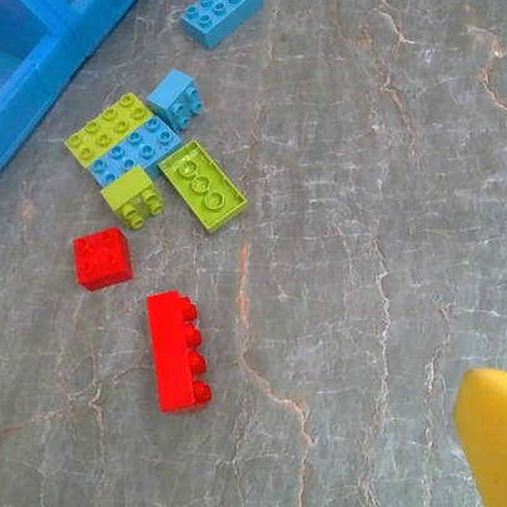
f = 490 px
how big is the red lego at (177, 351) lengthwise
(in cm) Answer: 6.4 centimetres.
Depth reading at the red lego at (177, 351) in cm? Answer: 27.0 centimetres.
